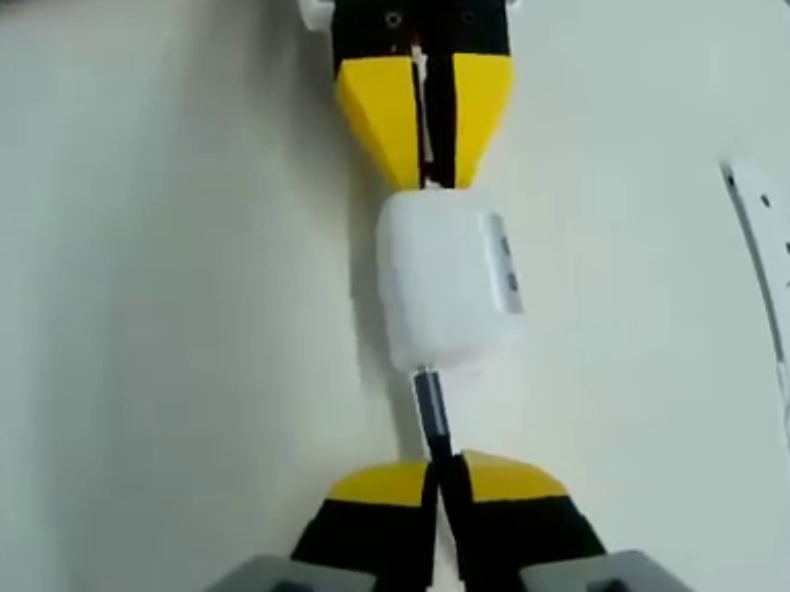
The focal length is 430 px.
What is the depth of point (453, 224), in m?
0.119
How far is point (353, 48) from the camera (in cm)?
11.1
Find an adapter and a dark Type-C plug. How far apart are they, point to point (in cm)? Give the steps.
Adapter: at (441, 277), depth ≈ 11.4 cm
Dark Type-C plug: at (432, 414), depth ≈ 11.9 cm
Difference in the image plane ≈ 4.0 cm
Depth difference = 11.9 − 11.4 = 0.5 cm
Total distance = √(difference in the image plane² + depth difference²) = √(4.0² + 0.5²) = 4.0 cm
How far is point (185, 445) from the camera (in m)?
0.109
